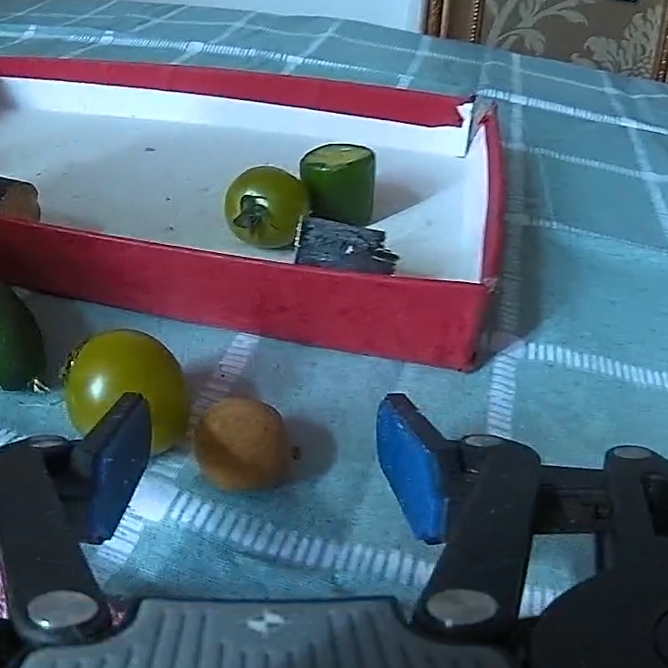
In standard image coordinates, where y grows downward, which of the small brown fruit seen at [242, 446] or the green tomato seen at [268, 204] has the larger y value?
The small brown fruit.
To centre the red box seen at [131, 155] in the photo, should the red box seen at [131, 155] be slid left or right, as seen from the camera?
Right.
